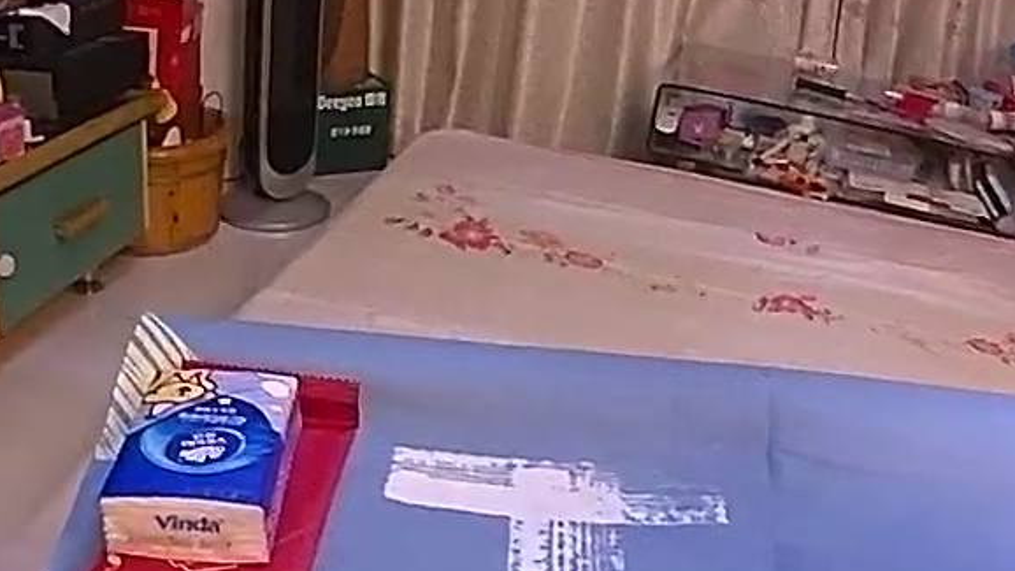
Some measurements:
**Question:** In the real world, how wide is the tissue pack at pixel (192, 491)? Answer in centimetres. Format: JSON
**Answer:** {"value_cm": 5.5}

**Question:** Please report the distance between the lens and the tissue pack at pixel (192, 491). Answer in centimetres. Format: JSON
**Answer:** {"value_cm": 31.4}

